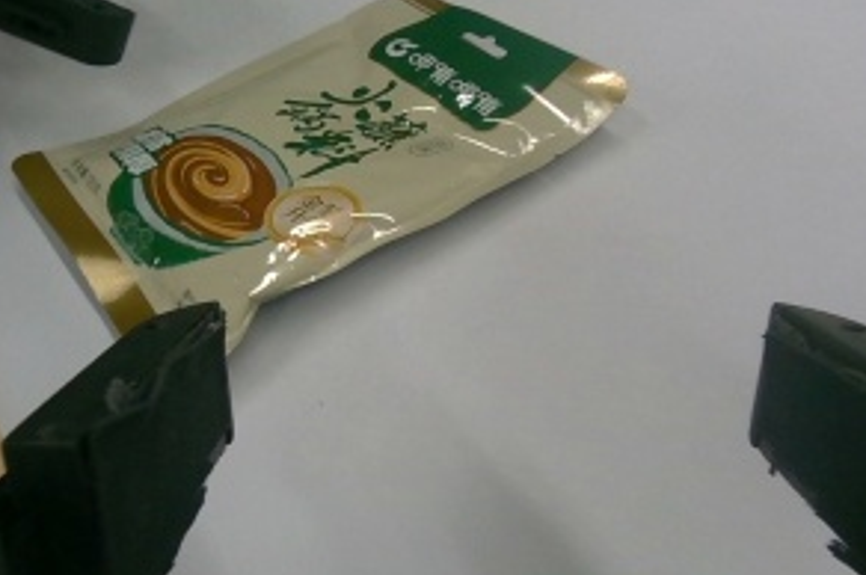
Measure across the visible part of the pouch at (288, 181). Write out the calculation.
Real size: about 18.8 cm
Edge pixels: (77, 275), (574, 56)
Apparent size = sqrt((574 - 77)^2 + (275 - 56)^2) = 543 px
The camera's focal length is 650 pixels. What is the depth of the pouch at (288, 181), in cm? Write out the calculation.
Depth = focal length * real size / apparent size = 650 * 18.8 / 543 = 22.5 cm
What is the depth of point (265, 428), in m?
0.174
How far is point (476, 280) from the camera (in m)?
0.201
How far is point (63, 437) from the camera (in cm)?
6.1
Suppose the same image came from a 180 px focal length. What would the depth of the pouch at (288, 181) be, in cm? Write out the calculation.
Depth = focal length * real size / apparent size = 180 * 18.8 / 543 = 6.2 cm
